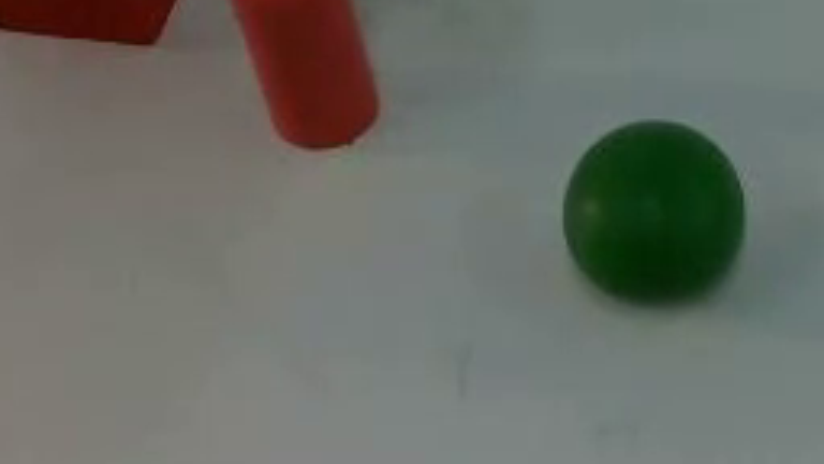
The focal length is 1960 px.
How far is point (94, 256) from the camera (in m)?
0.498
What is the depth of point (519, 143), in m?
0.514
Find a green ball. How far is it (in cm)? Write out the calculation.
Pixel: (655, 201)
Opposite edges: (564, 212), (745, 212)
Size in the image = 745 - 564 = 181 px
Actual size ≈ 4.2 cm
Distance from the camera = focal length * actual size / size in the image = 1960 * 4.2 / 181 = 45.5 cm
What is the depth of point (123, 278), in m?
0.493
